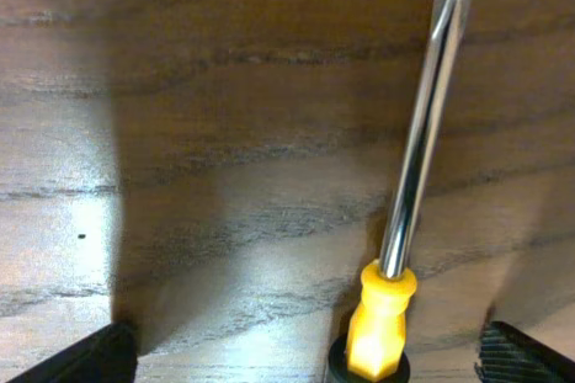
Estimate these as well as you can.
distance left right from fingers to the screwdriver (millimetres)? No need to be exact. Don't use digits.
Right thirteen millimetres
